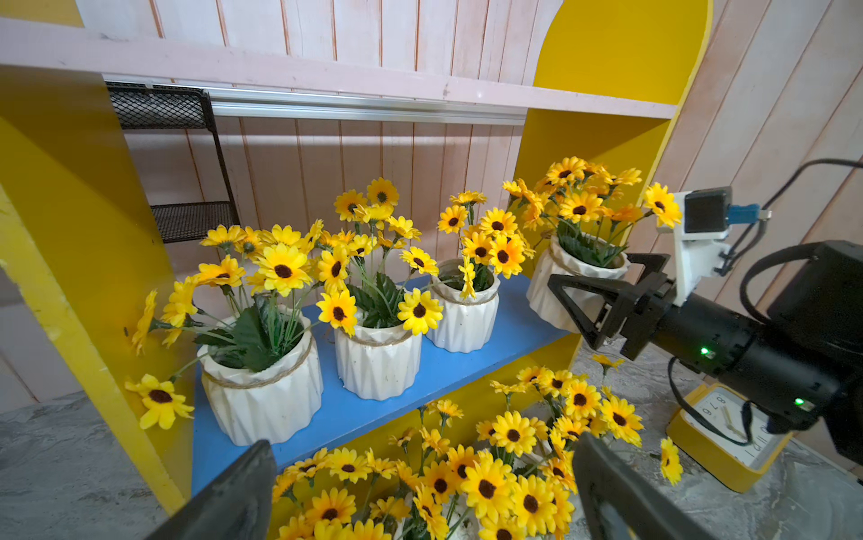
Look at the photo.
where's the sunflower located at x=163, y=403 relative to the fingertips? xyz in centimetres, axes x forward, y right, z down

8.3, -15.4, 2.0

